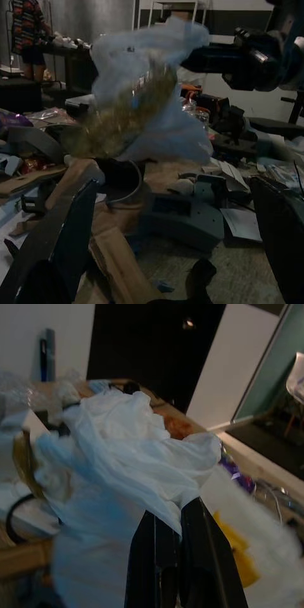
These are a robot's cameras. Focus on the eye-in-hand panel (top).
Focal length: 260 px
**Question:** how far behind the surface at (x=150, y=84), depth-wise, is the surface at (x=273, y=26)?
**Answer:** Just about 4.9 cm.

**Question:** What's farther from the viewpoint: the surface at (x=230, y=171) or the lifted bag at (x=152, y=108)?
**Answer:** The surface at (x=230, y=171) is farther.

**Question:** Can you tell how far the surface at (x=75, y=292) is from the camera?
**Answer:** The camera is 7.5 cm from the surface at (x=75, y=292).

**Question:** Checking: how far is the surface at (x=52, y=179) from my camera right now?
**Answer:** It's 37.3 cm away.

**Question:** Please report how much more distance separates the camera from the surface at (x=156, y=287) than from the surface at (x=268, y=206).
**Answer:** 14.5 cm more distance.

